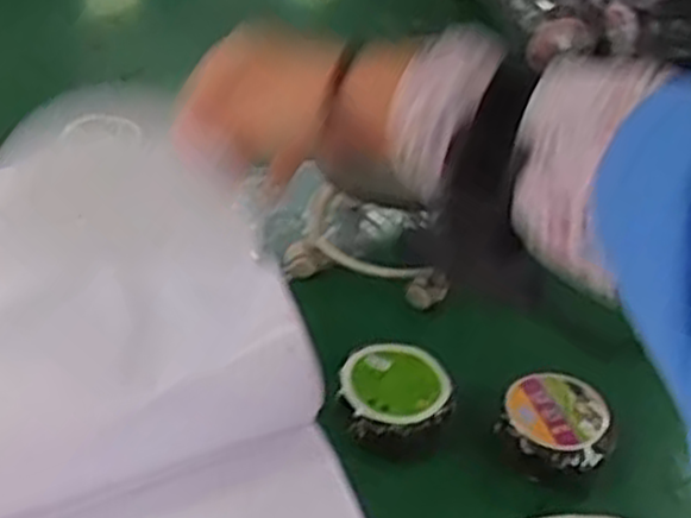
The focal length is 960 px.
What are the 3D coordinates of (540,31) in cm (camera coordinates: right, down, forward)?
(52.9, -61.8, 260.4)

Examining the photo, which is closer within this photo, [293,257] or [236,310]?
[236,310]

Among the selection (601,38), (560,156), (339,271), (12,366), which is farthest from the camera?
(601,38)

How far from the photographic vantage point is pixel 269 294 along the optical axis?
0.521 meters

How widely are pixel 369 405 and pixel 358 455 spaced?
7.5 cm

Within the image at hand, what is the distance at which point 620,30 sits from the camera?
2.721m

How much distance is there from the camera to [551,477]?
4.795 feet

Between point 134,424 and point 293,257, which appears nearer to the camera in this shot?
point 134,424

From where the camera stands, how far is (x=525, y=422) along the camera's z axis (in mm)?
1413

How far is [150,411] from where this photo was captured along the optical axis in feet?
1.650

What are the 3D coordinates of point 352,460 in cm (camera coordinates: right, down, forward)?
(1.1, 29.8, 141.6)

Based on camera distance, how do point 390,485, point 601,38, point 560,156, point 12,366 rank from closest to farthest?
point 560,156 < point 12,366 < point 390,485 < point 601,38

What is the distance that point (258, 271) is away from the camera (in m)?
0.517

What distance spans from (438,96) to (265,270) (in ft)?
0.505

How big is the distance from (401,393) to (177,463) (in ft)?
3.190

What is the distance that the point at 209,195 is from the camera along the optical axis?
521mm

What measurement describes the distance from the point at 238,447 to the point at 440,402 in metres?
0.946

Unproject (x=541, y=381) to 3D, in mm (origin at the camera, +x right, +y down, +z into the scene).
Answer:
(304, 191, 1485)

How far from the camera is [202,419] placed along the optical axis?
0.509 metres

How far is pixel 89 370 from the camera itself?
0.499m

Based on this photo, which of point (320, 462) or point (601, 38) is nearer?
point (320, 462)

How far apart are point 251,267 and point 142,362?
0.077 meters

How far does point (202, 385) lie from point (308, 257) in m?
1.237
